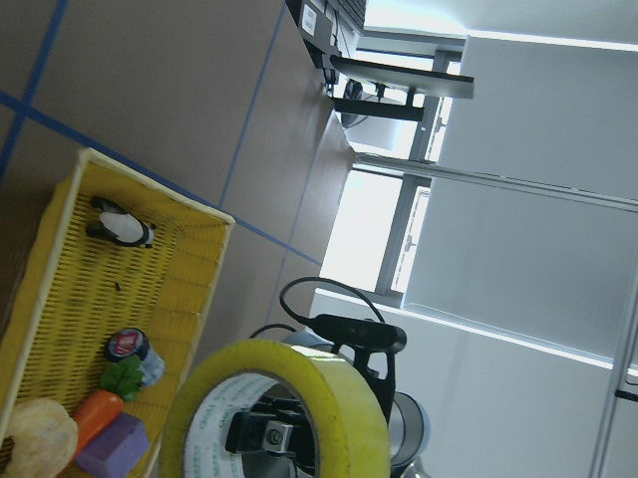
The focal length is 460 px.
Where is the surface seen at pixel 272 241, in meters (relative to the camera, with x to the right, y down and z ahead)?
(-0.105, 0.001, 1.050)

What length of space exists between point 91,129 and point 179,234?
0.693 ft

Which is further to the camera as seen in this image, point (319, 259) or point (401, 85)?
point (319, 259)

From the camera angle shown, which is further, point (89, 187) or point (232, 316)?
point (232, 316)

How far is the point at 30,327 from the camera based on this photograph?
39.3 cm

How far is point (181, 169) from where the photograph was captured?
2.153 feet

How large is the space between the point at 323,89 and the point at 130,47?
0.684 m

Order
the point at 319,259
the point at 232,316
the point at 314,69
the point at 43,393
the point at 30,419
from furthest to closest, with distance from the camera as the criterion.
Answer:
the point at 319,259 → the point at 314,69 → the point at 232,316 → the point at 43,393 → the point at 30,419

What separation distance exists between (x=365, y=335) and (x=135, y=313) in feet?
1.155

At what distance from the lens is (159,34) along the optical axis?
54.8 centimetres

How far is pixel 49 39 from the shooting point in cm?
41.3

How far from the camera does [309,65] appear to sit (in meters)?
1.015

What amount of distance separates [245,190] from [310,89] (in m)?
0.338

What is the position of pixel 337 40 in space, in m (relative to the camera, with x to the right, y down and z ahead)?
(0.052, -0.563, 1.295)

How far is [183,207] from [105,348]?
20.1 centimetres

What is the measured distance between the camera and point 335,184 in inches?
57.02

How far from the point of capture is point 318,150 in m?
1.211

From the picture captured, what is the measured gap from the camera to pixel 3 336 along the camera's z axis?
41.8 centimetres

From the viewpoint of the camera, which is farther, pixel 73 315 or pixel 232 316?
pixel 232 316

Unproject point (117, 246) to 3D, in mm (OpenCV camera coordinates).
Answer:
(-242, 7, 554)

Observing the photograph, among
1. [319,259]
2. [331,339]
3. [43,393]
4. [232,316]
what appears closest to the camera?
[331,339]

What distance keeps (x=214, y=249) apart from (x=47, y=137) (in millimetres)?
279

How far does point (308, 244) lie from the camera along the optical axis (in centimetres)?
131.5
